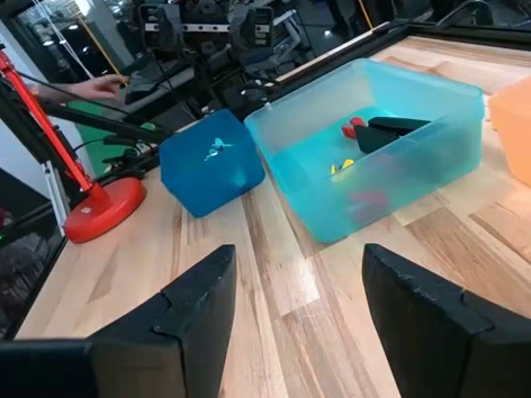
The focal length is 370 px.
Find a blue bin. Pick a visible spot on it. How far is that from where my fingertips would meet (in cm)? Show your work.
Where the fingertips would meet: at (303, 258), depth ≈ 10.9 cm
Blue bin: at (212, 169), depth ≈ 45.3 cm
Ahead = object depth - fingertip depth = 45.3 - 10.9 = 34.4 cm
Right of the fingertips ≈ -8.0 cm
Down from the fingertips ≈ -5.3 cm
Distance = sqrt(ahead^2 + right^2 + down^2) = sqrt(34.4^2 + (-8.0)^2 + (-5.3)^2) = 35.7 cm
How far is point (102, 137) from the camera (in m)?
0.736
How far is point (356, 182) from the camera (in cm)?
29.6
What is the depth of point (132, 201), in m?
0.604
